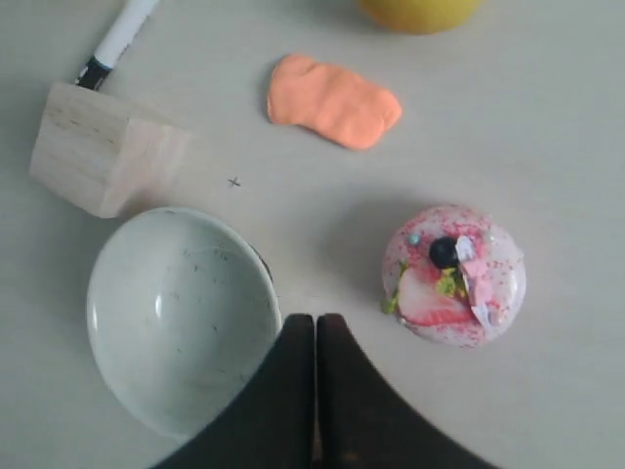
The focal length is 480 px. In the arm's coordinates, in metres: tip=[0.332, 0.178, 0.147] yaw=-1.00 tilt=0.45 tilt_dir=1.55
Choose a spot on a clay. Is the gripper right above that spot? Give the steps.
Clay: at (334, 102)
Where the gripper would land: (405, 258)
Gap right in the picture ≈ -0.052 m
Gap up in the picture ≈ 0.082 m
Picture right, in the arm's axes = (cos(yaw), sin(yaw)) = (cos(-1.00), sin(-1.00)) = (0.540, -0.841)
Picture up, in the arm's axes = (-sin(yaw), cos(yaw)) = (0.841, 0.540)
Move = gap right * picture right + gap up * picture up = -0.052 * (0.540, -0.841) + 0.082 * (0.841, 0.540) = (0.041, 0.088) m
Target = tip + move = (0.332, 0.178) + (0.041, 0.088) = (0.373, 0.266) m
Distance to move = sqrt(0.041^2 + 0.088^2) = 0.097 m
Lined up (within 0.02 m)? 0.097 >= 0.02, so no
